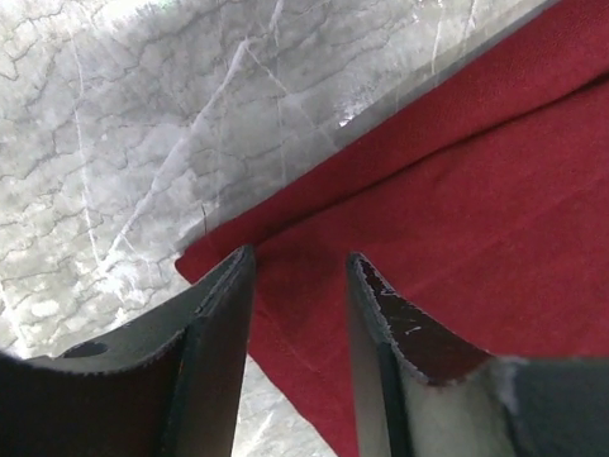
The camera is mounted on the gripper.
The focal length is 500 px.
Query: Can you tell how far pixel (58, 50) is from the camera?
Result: 13.7 centimetres
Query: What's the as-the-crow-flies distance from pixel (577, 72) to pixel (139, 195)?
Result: 14.1 centimetres
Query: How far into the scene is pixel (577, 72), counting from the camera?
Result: 14.4 centimetres
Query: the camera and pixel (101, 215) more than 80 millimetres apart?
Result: yep
